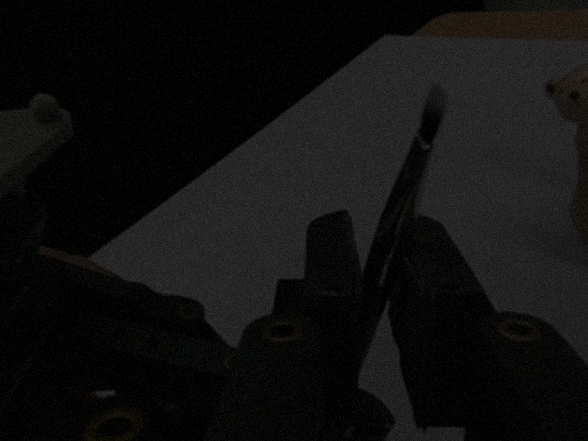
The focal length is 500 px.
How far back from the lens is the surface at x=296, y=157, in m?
0.472
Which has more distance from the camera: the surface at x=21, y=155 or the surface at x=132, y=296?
surface at x=132, y=296
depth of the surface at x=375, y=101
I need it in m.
0.490
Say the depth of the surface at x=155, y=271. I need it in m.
0.428
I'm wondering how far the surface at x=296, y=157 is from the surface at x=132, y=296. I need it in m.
0.337
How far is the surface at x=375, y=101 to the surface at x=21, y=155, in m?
0.423
